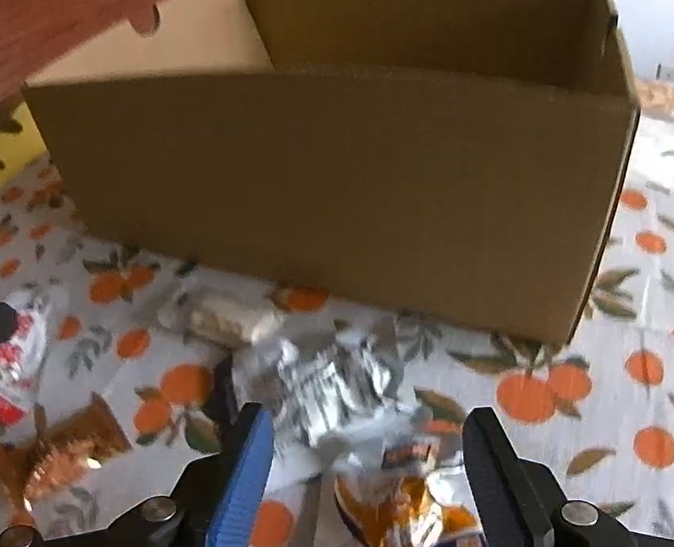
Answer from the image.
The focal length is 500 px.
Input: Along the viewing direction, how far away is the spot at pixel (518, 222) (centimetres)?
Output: 16.9
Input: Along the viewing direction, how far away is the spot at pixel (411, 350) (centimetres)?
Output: 22.1
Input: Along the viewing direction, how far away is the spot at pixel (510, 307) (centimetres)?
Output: 20.2
